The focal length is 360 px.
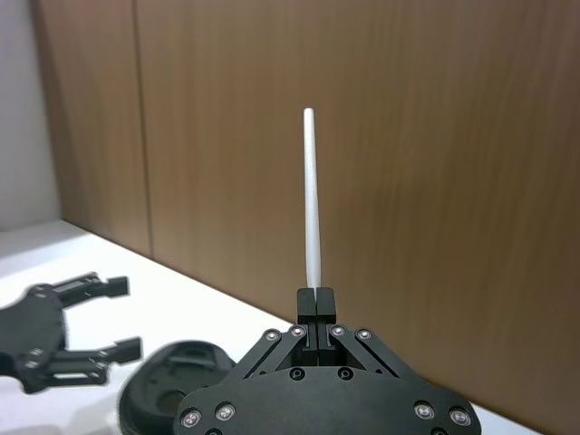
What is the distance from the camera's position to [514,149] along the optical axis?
30.2 centimetres

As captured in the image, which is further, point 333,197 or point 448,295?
point 333,197

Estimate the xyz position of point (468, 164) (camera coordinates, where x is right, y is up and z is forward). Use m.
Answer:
(0.162, 0.049, 0.325)

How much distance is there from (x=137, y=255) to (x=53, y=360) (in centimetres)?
46.1

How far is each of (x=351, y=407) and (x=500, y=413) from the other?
0.357 meters

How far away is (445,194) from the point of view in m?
0.341

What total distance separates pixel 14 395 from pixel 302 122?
0.416 meters

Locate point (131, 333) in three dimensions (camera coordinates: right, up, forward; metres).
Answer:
(-0.210, -0.152, 0.464)

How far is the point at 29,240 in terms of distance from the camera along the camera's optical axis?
73.8cm

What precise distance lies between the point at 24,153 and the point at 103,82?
12.70 inches

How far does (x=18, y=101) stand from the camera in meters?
0.762

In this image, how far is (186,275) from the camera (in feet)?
2.041

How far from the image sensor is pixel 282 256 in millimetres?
482

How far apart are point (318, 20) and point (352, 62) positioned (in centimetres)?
6.1

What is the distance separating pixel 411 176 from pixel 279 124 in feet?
0.563

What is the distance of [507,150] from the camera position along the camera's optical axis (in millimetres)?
305

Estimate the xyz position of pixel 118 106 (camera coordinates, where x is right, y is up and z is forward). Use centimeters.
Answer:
(-30.9, 19.8, 63.0)

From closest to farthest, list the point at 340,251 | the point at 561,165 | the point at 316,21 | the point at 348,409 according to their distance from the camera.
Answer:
the point at 348,409
the point at 561,165
the point at 316,21
the point at 340,251

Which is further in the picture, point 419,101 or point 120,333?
point 120,333

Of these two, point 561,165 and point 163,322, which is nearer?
point 561,165

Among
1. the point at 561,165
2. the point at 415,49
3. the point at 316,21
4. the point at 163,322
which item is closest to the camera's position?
the point at 561,165

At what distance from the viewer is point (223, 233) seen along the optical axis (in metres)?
0.540

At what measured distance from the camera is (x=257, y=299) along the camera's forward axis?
20.93 inches
